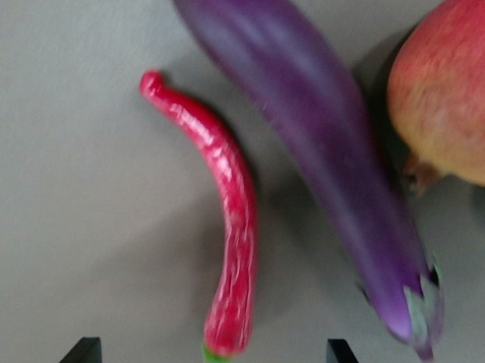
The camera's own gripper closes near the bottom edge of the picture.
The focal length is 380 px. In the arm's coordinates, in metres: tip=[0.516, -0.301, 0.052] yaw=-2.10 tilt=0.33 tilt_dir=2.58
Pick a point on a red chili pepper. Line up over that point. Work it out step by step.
Red chili pepper: at (228, 321)
Where the gripper would land: (219, 289)
Error right in the image ~ 0.004 m
Error up in the image ~ -0.019 m
Image right, in the arm's axes = (cos(yaw), sin(yaw)) = (cos(-2.10), sin(-2.10)) = (-0.505, -0.863)
Image up, in the arm's axes = (-sin(yaw), cos(yaw)) = (0.863, -0.505)
Move = error right * image right + error up * image up = 0.004 * (-0.505, -0.863) + (-0.019) * (0.863, -0.505) = (-0.018, 0.006) m
Goal = tip + move = (0.516, -0.301) + (-0.018, 0.006) = (0.498, -0.295) m
Length of the move = sqrt((-0.018)**2 + 0.006**2) = 0.019 m
Lined up before the move (within 0.02 m)? 0.019 < 0.02, so yes
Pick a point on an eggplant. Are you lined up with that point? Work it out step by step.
Eggplant: at (246, 24)
Where the gripper would land: (219, 289)
Error right in the image ~ 0.016 m
Error up in the image ~ 0.127 m
Image right, in the arm's axes = (cos(yaw), sin(yaw)) = (cos(-2.10), sin(-2.10)) = (-0.505, -0.863)
Image up, in the arm's axes = (-sin(yaw), cos(yaw)) = (0.863, -0.505)
Move = error right * image right + error up * image up = 0.016 * (-0.505, -0.863) + 0.127 * (0.863, -0.505) = (0.102, -0.078) m
Goal = tip + move = (0.516, -0.301) + (0.102, -0.078) = (0.618, -0.379) m
Length of the move = sqrt(0.102**2 + (-0.078)**2) = 0.128 m
Lined up (within 0.02 m)? 0.128 >= 0.02, so no
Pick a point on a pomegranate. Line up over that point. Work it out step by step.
Pomegranate: at (468, 85)
Where the gripper would land: (219, 289)
Error right in the image ~ 0.092 m
Error up in the image ~ 0.106 m
Image right, in the arm's axes = (cos(yaw), sin(yaw)) = (cos(-2.10), sin(-2.10)) = (-0.505, -0.863)
Image up, in the arm's axes = (-sin(yaw), cos(yaw)) = (0.863, -0.505)
Move = error right * image right + error up * image up = 0.092 * (-0.505, -0.863) + 0.106 * (0.863, -0.505) = (0.045, -0.133) m
Goal = tip + move = (0.516, -0.301) + (0.045, -0.133) = (0.561, -0.434) m
Length of the move = sqrt(0.045**2 + (-0.133)**2) = 0.140 m
Lined up before the move (within 0.02 m)? 0.140 >= 0.02, so no
